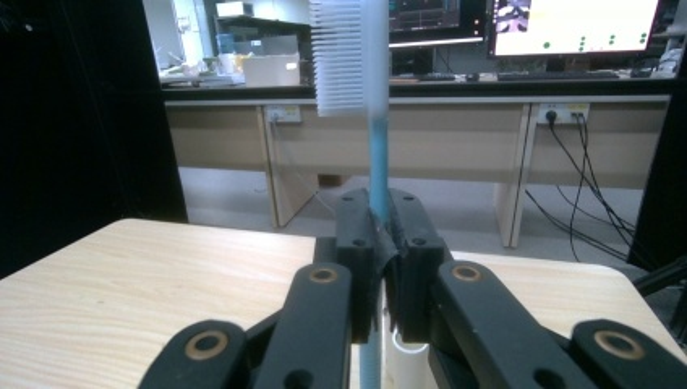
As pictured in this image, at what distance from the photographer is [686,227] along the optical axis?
1.040 m

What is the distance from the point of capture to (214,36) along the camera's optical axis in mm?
3990

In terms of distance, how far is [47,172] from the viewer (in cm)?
122.2

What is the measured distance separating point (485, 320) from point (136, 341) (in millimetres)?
408

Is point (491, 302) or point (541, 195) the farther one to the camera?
point (541, 195)

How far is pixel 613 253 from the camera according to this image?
155.0 centimetres

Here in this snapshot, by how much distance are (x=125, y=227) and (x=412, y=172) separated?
1.246 meters

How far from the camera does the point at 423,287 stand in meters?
0.079

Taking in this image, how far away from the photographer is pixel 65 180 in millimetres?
1279

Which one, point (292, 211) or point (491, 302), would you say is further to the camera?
point (292, 211)

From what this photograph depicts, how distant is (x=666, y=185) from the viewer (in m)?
1.033

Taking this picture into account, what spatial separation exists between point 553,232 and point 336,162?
1136mm

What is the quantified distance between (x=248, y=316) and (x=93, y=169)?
4.400ft

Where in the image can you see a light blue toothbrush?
(373,132)

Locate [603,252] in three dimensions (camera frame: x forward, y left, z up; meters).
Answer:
(1.565, -1.166, -0.258)

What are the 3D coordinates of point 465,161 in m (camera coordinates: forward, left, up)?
(1.536, -0.535, 0.145)

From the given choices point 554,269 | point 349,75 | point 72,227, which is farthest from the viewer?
point 72,227

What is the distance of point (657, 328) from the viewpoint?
1.119ft
